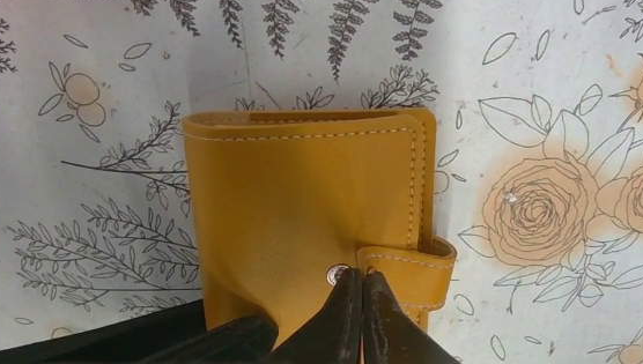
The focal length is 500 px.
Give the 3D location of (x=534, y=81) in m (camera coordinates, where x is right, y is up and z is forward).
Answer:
(0.067, 0.032, 0.154)

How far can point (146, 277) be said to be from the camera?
0.18 m

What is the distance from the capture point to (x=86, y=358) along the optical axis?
0.472ft

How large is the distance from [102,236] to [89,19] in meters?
0.07

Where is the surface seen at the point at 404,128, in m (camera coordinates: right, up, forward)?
(0.024, 0.015, 0.143)

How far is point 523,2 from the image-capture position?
148mm

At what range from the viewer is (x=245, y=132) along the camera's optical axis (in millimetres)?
144

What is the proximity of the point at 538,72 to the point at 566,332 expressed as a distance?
0.329 ft

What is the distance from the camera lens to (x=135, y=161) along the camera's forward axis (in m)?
0.17

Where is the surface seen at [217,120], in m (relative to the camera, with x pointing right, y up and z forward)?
(-0.031, 0.018, 0.159)

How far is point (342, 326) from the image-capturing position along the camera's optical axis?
3.83 inches

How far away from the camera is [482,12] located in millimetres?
149

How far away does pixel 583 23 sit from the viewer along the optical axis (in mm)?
149

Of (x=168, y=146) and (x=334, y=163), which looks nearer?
(x=334, y=163)

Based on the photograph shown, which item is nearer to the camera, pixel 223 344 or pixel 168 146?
pixel 223 344

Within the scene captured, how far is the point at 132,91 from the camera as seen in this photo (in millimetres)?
162

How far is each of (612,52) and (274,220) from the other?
116 millimetres

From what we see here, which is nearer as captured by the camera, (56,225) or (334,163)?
(334,163)

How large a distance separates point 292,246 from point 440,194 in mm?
53

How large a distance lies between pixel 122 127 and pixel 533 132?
5.19 inches

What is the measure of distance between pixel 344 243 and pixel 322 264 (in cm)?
1.0
